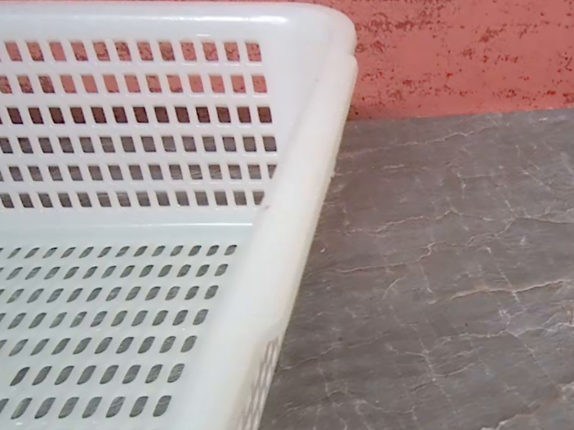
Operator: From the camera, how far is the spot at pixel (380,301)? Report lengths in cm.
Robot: Somewhere near 27 cm.
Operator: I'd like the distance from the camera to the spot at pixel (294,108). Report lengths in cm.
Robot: I'd say 30 cm.
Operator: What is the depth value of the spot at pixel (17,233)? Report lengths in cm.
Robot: It's 37 cm away.
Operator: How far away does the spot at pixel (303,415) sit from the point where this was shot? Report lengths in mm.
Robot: Depth: 233 mm.
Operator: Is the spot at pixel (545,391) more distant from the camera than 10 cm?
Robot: Yes
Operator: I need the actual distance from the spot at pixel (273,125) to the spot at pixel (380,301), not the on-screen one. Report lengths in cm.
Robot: They're about 10 cm apart.
